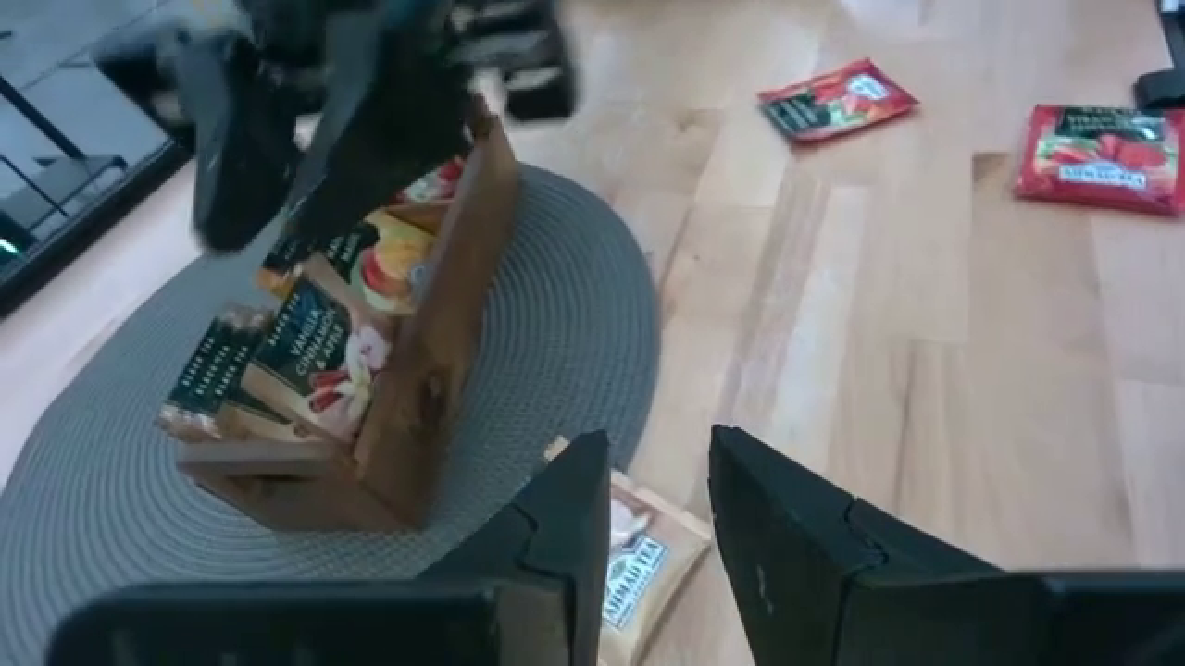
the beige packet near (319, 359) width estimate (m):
0.046
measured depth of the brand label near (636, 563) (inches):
8.9
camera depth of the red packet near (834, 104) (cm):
36.4
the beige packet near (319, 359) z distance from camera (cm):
25.1
